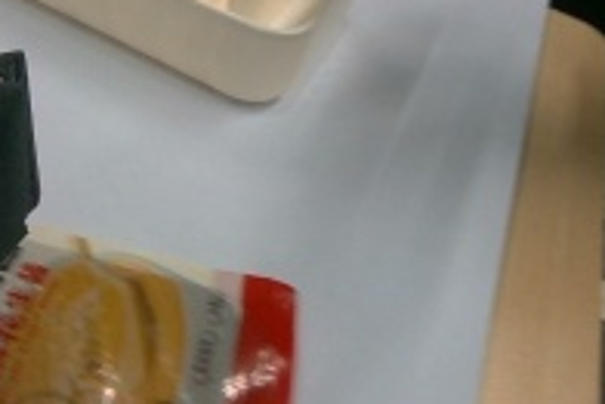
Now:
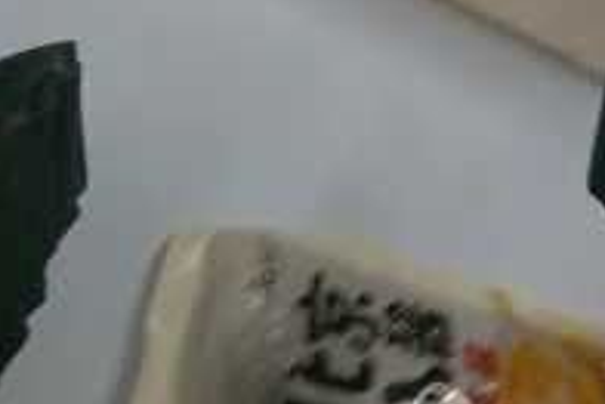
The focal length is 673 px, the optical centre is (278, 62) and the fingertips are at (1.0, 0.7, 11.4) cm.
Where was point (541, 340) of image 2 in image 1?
[95, 265]
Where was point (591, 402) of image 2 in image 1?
[115, 299]
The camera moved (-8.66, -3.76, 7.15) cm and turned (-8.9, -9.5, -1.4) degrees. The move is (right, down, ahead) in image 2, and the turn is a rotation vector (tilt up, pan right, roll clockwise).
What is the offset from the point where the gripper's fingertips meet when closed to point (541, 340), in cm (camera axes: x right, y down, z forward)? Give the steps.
Match in image 1: (95, 265)
Lens distortion: small
Without the rotation = (95, 265) rotated by (8.9, 9.5, 1.4) degrees = (211, 148)
Shift in x = 211 − 541 = -330 px
Pixels from centre = 211 − 278 = -67 px
Depth = (focal length × move right − pixels from centre × move ahead) / shift = (673 × (-8.66) − (-67) × 7.15) / (-330) = (-5828.18 − (-479.05)) / (-330) = -5349.13 / (-330) = 16.2 cm
Right of the camera = (x − centre x) × depth / focal length = (541 − 278) × 16.2 / 673 = 6.3 cm
Down from the camera = (y − centre y) × depth / focal length = (340 − 62) × 16.2 / 673 = 6.7 cm
From the fingertips = (right, down, depth) − fingertips = (6.3, 6.7, 16.2) − (1.0, 0.7, 11.4) = (5.3, 6.0, 4.8) cm
Between the fingers? no
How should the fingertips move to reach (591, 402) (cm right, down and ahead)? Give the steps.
Match in image 1: (115, 299)
Lens distortion: small
Without the rotation = (115, 299) rotated by (8.9, 9.5, 1.4) degrees = (230, 180)
Shift in x = 230 − 591 = -361 px
Pixels from centre = 230 − 278 = -48 px
Depth = (focal length × move right − pixels from centre × move ahead) / shift = (673 × (-8.66) − (-48) × 7.15) / (-361) = (-5828.18 − (-343.2)) / (-361) = -5484.98 / (-361) = 15.2 cm
Right of the camera ≈ 7.2 cm
Down from the camera ≈ 7.8 cm
From the fingertips = (right, down, depth) − fingertips = (7.2, 7.8, 15.2) − (1.0, 0.7, 11.4) = (6.2, 7.1, 3.8) cm
Between the fingers? no
